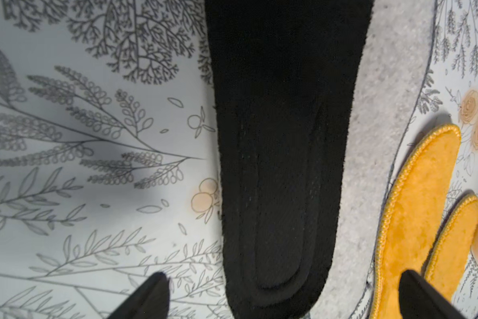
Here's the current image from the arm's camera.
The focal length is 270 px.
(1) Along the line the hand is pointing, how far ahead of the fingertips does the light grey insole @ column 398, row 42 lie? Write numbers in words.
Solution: Four inches
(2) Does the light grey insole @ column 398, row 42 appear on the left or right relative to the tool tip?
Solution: Right
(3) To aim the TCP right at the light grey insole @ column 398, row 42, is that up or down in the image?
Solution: Up
